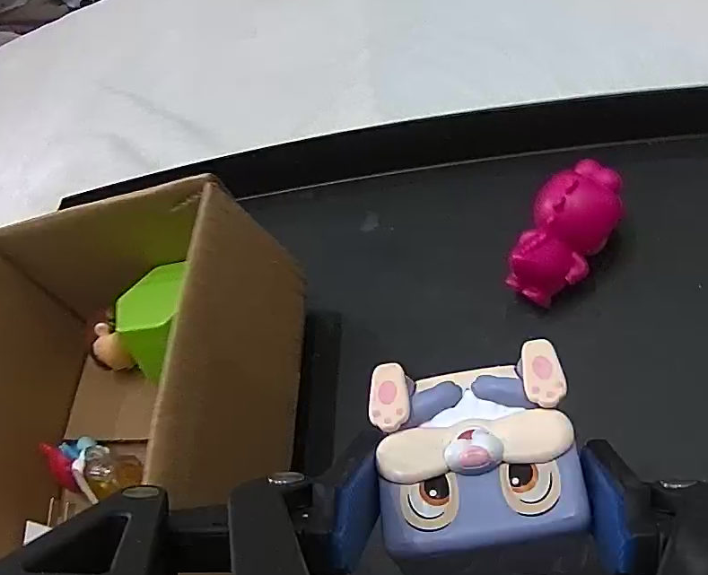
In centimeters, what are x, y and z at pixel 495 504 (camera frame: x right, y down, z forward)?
(2.4, 3.9, 11.3)

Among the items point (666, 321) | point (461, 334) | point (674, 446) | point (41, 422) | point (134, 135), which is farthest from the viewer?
point (134, 135)

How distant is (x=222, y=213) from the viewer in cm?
24.6

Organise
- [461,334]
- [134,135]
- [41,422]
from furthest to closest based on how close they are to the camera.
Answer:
[134,135]
[41,422]
[461,334]

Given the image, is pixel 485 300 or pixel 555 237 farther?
pixel 485 300

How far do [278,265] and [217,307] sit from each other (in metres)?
0.045

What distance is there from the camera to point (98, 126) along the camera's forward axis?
50.8cm

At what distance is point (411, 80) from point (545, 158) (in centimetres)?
11.8

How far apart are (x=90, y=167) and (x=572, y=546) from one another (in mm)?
462

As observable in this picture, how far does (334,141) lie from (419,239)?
68 mm

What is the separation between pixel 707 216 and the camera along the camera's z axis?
0.267 meters

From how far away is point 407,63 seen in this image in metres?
0.406

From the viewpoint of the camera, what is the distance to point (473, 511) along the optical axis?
0.113 metres

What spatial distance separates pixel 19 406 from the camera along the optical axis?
0.306m

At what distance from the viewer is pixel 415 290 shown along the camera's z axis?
1.004 ft

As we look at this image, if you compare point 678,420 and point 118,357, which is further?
point 118,357

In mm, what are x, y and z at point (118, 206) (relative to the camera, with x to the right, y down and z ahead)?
(-101, -33, 270)

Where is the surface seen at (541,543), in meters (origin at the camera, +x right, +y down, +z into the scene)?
(0.032, 0.046, 0.111)

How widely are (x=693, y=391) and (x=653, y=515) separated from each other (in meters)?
0.170

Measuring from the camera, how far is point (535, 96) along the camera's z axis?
351 millimetres

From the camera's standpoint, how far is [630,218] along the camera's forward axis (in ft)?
0.924

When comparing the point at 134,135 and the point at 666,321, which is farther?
the point at 134,135

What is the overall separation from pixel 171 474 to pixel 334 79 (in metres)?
0.298
